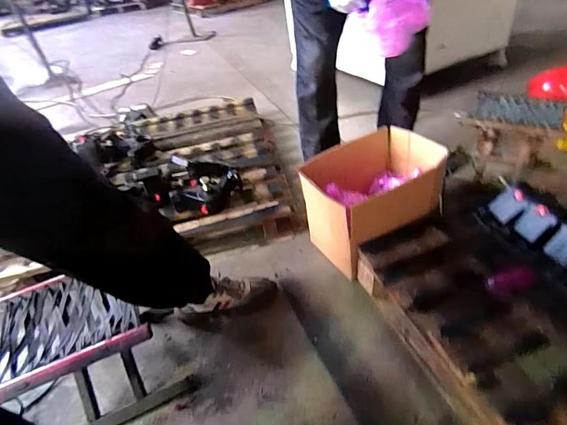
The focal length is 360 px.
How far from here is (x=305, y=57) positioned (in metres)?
1.028

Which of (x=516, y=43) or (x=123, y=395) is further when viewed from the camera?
(x=516, y=43)

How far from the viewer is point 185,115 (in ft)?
5.490

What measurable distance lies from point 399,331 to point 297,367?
0.775 feet

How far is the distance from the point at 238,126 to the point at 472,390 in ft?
4.053

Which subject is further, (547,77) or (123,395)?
(547,77)

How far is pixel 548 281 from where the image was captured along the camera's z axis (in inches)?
27.72

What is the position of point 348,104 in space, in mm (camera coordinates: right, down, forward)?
(321, -525, 1739)

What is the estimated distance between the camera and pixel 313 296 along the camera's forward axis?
90.0 cm

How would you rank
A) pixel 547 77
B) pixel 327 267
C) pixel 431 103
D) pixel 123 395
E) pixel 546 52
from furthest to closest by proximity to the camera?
pixel 546 52
pixel 431 103
pixel 547 77
pixel 327 267
pixel 123 395

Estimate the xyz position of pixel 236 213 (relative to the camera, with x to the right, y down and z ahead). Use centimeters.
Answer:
(-13.7, 0.4, 106.0)

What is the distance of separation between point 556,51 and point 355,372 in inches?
88.32

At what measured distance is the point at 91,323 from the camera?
699 mm

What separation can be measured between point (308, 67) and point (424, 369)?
0.832 meters

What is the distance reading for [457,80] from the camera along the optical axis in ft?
6.101

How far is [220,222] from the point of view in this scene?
1.122 meters

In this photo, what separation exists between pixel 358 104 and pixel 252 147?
64.2 centimetres

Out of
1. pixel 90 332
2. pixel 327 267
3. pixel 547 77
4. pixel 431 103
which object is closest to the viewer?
pixel 90 332

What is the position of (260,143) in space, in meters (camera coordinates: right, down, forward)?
(-0.087, -0.267, 1.399)

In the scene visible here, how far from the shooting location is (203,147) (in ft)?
4.642

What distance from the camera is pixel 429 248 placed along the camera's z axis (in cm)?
81.9

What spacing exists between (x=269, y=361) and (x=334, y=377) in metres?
0.146
